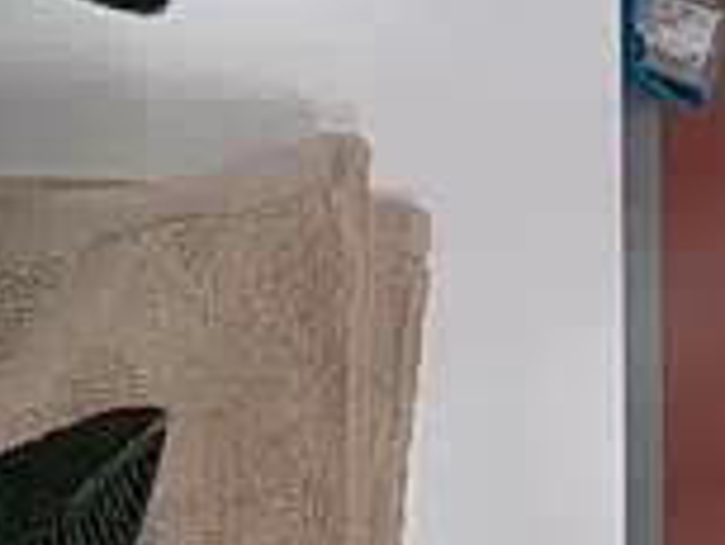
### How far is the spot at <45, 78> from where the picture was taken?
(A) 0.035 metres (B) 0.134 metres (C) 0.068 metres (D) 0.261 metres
D

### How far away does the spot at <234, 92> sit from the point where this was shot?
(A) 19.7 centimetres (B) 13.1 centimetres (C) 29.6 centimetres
C

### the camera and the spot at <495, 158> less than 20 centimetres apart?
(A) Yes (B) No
B

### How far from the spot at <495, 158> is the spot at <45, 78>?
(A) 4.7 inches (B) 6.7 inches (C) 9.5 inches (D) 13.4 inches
B

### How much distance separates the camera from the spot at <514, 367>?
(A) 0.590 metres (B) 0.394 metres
B

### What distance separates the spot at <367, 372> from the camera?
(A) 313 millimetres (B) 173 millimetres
A

